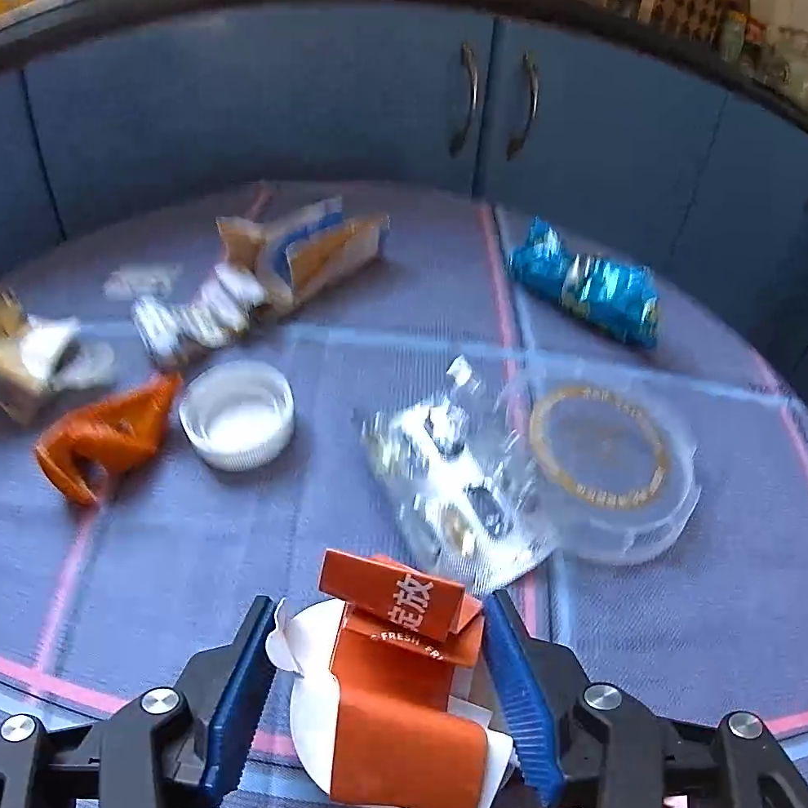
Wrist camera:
Operator: Turning the image 90 degrees counterclockwise, in which half would the blue foil wrapper land, top or bottom?
Robot: top
Operator: If the image is turned a quarter turn clockwise, does the blue foil wrapper end up higher or lower than the white cap at x=238, y=413?
Robot: lower
Operator: If this picture were projected onto a translucent screen, which side would the white cap at x=238, y=413 be on for someone watching from behind it: left or right?
Robot: right
